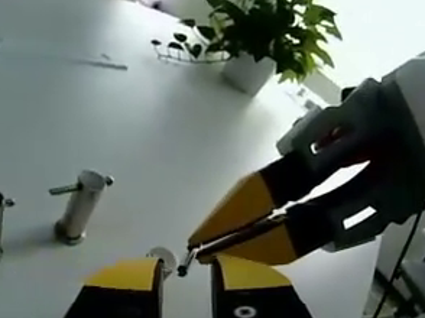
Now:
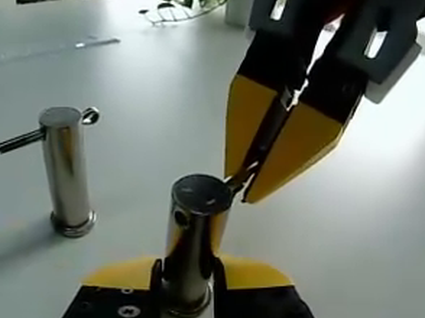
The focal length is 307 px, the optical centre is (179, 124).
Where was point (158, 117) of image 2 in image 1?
[140, 165]
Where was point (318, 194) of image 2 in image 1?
hidden
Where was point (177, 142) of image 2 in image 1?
[148, 192]
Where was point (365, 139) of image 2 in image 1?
hidden
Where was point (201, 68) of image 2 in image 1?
[185, 125]
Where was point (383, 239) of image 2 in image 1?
hidden
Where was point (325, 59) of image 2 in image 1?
moved
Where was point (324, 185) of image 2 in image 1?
hidden
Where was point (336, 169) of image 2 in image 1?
hidden
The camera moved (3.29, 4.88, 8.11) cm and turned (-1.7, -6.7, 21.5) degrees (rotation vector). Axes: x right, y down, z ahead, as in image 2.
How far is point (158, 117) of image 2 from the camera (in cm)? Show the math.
Match in image 1: (140, 165)
Lens distortion: small
With the camera's turn undone = (140, 165) rotated by (1.7, 6.7, -21.5) degrees = (191, 160)
Parallax in y = 160 - 117 = 43 px
Pixels from centre = 160 - 124 = 36 px
Depth = (focal length · move down - pixels from centre · move ahead) / parallax = (307 · 4.88 - 36 · 8.11) / 43 = (1498.16 - 291.96) / 43 = 1206.2 / 43 = 28.1 cm
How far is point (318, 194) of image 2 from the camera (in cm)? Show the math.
Match in image 1: hidden, so can't triangulate
Estimated depth ≈ 20.1 cm
